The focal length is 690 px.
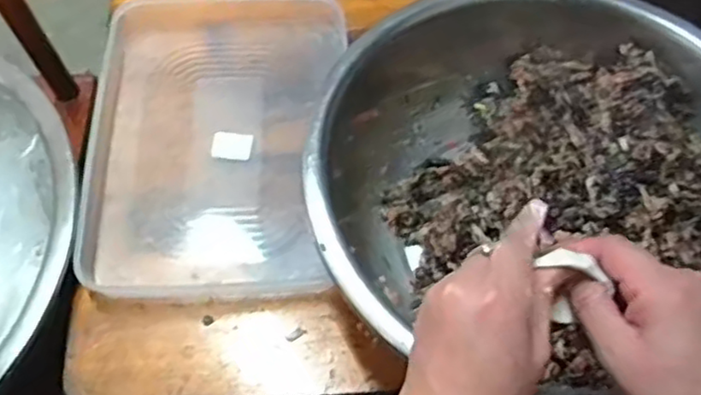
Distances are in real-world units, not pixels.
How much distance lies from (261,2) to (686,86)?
0.44 metres

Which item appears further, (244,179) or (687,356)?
(244,179)

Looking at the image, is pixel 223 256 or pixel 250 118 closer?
pixel 223 256

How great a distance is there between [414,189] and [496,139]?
0.10 m

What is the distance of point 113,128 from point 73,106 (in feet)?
0.76

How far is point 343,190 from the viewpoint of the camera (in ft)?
1.96

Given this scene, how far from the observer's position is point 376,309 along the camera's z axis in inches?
19.02

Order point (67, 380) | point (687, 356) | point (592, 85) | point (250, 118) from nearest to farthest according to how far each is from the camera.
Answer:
point (687, 356), point (67, 380), point (592, 85), point (250, 118)

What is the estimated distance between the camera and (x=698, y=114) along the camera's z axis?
2.057 feet

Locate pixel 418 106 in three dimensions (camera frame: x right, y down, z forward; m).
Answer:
(0.068, -0.091, 0.686)

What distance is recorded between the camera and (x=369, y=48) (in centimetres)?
60.2

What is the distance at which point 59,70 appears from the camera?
32.67 inches

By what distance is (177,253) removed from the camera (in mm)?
639

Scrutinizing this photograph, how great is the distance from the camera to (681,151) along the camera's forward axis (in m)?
0.58

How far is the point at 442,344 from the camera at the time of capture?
361mm

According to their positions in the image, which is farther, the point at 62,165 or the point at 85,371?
the point at 62,165

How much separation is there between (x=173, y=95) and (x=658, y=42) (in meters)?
0.47

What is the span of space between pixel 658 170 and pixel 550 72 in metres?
0.14

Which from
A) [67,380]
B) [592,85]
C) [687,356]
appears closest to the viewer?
[687,356]

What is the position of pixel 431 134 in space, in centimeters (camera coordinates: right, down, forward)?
(8.2, -6.4, 70.3)

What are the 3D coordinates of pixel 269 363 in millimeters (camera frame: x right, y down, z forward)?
(-71, 145, 594)

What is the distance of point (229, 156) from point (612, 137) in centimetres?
36.1

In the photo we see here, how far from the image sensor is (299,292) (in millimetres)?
624
